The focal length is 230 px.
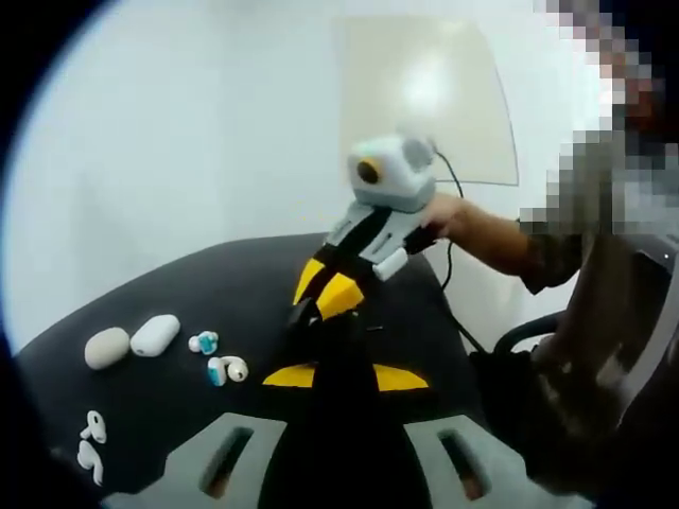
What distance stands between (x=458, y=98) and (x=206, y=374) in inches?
35.94

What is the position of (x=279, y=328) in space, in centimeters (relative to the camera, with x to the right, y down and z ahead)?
(-5.9, 5.8, 18.3)

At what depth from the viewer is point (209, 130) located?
626 mm

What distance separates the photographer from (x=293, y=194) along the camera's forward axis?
2.399ft

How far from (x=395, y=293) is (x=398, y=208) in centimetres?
9.3

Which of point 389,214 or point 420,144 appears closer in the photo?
point 420,144

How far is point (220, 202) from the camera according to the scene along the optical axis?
758 millimetres

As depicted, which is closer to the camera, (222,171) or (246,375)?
(246,375)

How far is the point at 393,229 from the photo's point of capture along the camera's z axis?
0.196 metres

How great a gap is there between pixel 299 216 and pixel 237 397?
0.696m

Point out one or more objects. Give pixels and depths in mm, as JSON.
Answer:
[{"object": "black tabletop", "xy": [254, 287], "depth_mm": 282}]

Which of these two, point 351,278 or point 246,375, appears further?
point 351,278

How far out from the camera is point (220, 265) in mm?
421

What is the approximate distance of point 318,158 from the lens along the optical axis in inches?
26.95

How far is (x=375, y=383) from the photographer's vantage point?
8.4 cm

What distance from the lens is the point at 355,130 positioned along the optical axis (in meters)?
0.645

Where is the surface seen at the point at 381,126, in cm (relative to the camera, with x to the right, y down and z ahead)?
(11.0, -43.5, 63.2)

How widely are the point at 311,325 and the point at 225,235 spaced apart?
0.796 metres
